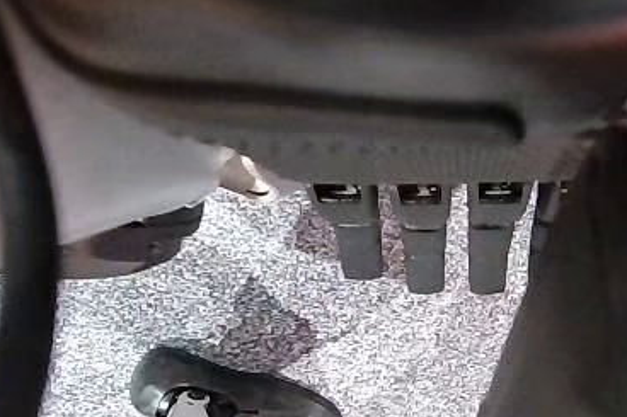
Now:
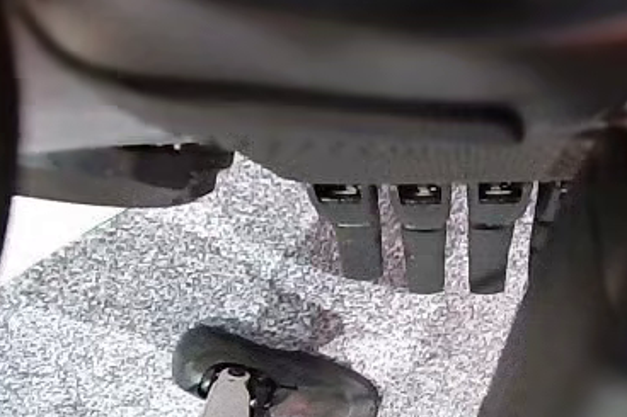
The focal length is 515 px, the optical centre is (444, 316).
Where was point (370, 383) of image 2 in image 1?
[334, 407]
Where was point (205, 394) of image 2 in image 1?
[163, 416]
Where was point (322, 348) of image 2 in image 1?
[286, 370]
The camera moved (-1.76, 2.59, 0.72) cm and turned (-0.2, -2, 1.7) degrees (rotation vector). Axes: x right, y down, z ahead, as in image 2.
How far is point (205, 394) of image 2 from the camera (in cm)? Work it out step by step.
In image 1: (163, 416)
Lens distortion: small
Corrected for the turn = (163, 416) rotated by (0.2, 2, -1.7) degrees = (189, 420)
Disparity in y = 420 - 394 = 26 px
Pixels from centre = 420 - 316 = 104 px
Depth = (focal length * move down - pixels from centre * move ahead) / disparity = (515 * 2.59 - 104 * 0.72) / 26 = (1333.85 - 74.88) / 26 = 1258.97 / 26 = 48.4 cm
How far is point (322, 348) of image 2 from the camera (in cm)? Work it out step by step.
In image 1: (286, 370)
Lens distortion: small
Corrected for the turn = (286, 370) rotated by (0.2, 2, -1.7) degrees = (307, 372)
Disparity in y = 372 - 348 = 24 px
Pixels from centre = 372 - 316 = 56 px
Depth = (focal length * move down - pixels from centre * move ahead) / disparity = (515 * 2.59 - 56 * 0.72) / 24 = (1333.85 - 40.32) / 24 = 1293.53 / 24 = 53.9 cm
